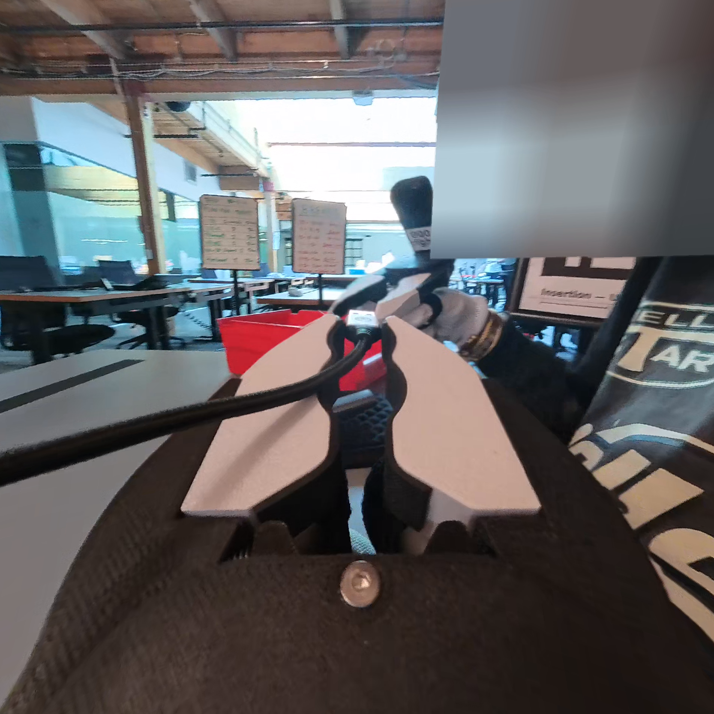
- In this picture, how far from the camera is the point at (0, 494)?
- about 0.30 m
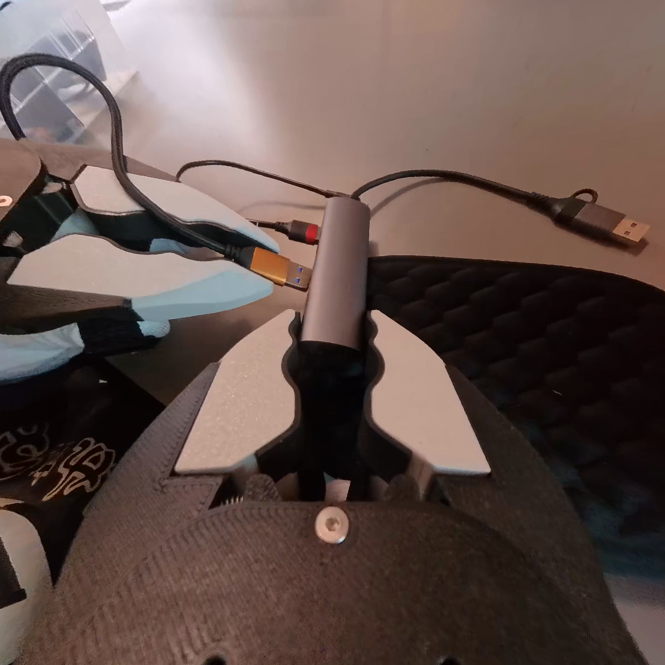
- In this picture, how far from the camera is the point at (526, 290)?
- about 0.13 m
